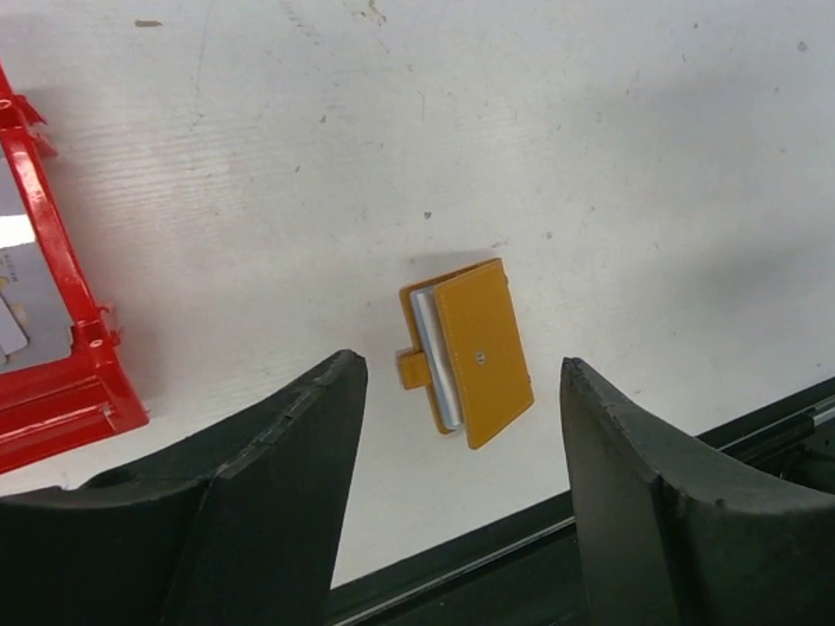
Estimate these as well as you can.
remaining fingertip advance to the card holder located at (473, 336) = 0.141 m
